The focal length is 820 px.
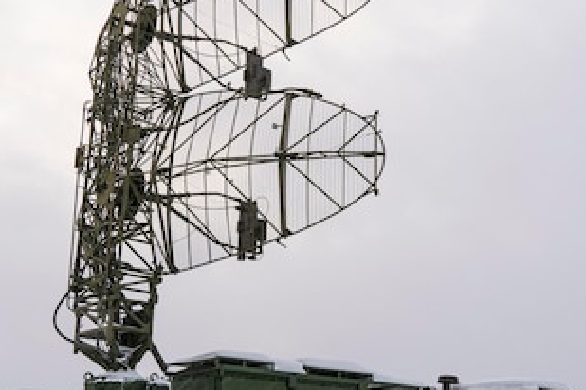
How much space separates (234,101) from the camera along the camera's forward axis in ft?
40.2

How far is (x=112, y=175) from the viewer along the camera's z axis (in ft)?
39.7

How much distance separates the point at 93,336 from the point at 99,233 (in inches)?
57.5

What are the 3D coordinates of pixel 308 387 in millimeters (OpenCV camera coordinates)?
(206, 2623, 11064)

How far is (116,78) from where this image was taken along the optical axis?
1282cm

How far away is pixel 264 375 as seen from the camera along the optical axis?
10.7 metres

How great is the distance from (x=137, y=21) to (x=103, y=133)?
1.74m

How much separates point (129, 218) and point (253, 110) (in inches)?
93.2

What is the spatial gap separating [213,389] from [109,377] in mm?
1312

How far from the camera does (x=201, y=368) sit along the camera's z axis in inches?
422

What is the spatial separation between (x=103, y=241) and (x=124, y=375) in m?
2.56

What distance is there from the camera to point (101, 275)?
1158 cm

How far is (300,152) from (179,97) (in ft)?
6.52

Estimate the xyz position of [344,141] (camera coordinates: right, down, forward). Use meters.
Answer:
(0.77, -0.80, 12.40)

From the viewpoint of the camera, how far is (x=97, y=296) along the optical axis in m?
11.6

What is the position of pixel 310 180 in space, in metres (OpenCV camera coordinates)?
(0.25, -0.20, 12.06)

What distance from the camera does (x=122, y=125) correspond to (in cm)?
1249

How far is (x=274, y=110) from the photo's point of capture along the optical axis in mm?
12122
